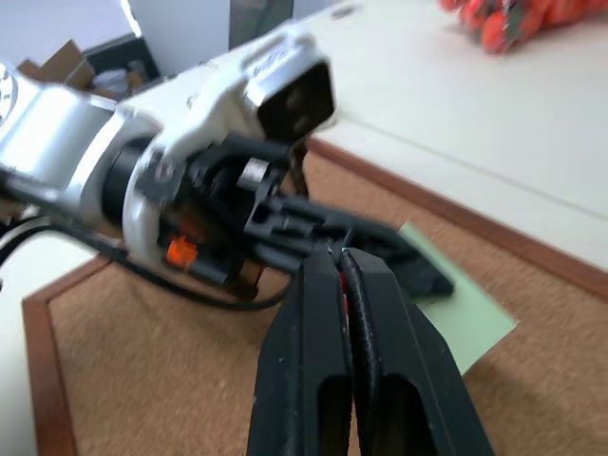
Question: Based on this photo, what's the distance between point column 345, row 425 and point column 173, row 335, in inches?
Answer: 7.7in.

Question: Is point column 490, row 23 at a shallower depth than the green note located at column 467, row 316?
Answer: No.

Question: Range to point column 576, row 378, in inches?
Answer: 6.6in.

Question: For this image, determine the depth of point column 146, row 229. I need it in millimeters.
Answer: 134mm.

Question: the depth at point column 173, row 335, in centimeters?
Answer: 23.4cm.

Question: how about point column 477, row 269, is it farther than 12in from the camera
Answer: No.

